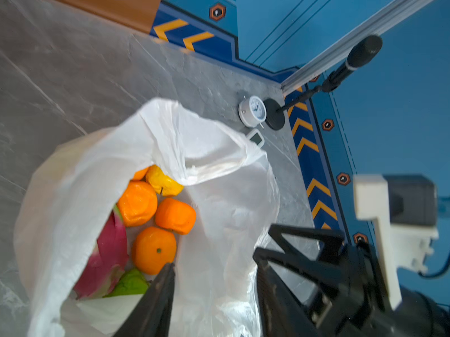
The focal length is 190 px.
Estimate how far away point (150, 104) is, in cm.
13.3
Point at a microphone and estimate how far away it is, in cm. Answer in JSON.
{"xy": [362, 53], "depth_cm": 39.1}
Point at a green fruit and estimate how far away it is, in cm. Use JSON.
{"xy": [132, 284], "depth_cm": 28.1}
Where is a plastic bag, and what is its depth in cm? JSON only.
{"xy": [205, 155], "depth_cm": 21.1}
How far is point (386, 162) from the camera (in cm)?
58.5
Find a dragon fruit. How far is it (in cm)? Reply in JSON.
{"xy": [108, 260], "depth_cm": 25.7}
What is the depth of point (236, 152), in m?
0.218
